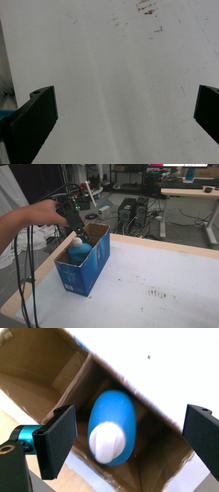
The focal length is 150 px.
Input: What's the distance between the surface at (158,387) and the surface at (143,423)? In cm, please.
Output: 8.4
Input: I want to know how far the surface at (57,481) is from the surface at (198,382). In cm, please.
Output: 38.7
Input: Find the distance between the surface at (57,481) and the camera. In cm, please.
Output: 35.7
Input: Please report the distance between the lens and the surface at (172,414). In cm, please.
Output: 31.1
